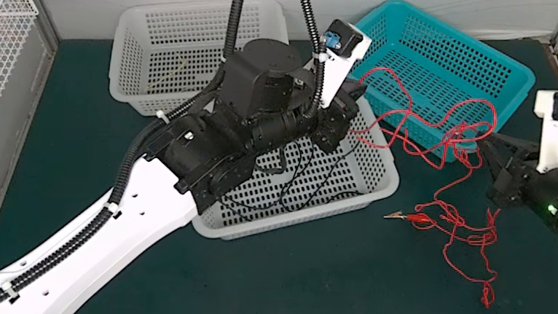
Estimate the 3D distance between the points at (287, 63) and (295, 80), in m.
0.02
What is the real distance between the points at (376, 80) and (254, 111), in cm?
71.1
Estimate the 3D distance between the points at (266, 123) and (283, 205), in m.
0.45
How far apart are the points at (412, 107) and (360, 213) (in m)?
0.30
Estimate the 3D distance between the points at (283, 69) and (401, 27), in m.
0.75
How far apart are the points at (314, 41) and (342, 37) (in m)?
0.03
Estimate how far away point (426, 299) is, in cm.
86.5
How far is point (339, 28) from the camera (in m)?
0.56
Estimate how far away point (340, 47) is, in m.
0.56
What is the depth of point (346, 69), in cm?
58.3
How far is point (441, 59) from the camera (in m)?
1.18
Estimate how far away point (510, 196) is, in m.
0.61
